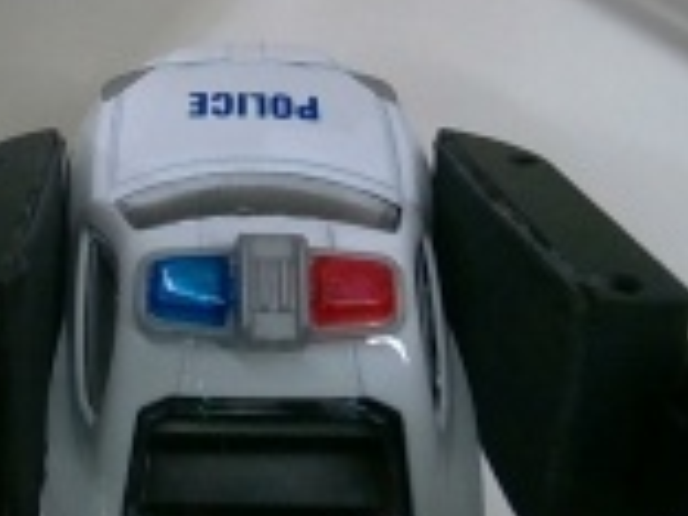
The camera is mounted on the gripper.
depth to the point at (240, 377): 8.1cm
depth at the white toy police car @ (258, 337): 8.0cm
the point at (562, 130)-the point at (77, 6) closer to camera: The point at (77, 6)
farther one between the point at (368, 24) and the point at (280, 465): The point at (368, 24)
